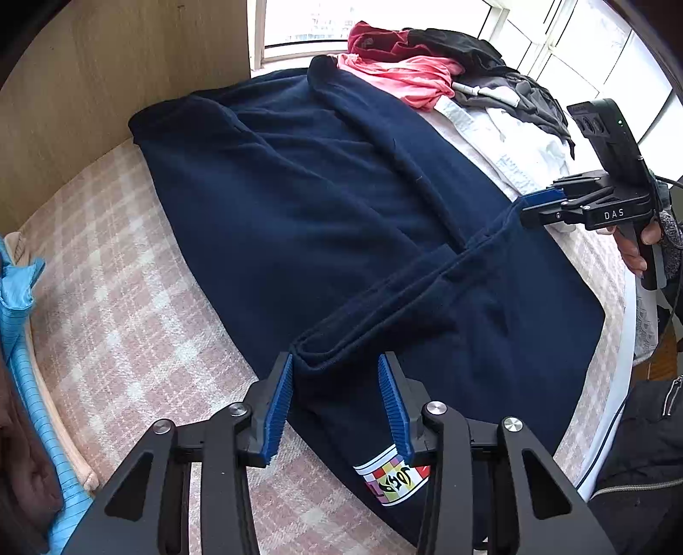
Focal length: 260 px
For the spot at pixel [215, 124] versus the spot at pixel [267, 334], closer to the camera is the spot at pixel [267, 334].
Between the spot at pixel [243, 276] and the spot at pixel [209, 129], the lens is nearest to the spot at pixel [243, 276].
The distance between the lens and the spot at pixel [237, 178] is 16 centimetres.
